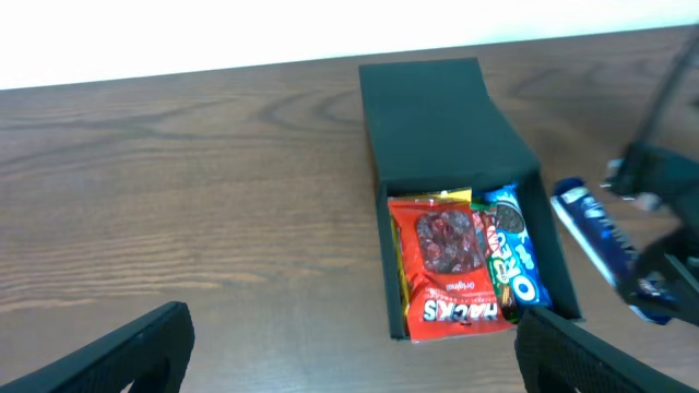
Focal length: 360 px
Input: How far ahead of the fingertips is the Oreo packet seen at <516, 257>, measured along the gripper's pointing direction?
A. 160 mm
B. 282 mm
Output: B
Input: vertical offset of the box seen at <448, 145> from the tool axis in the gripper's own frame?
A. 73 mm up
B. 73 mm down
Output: B
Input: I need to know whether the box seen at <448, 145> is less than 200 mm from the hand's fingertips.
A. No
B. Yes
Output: A
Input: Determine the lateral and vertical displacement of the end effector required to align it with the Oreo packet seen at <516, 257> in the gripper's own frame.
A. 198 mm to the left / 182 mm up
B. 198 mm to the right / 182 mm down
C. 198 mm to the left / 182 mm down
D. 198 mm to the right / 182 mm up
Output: B
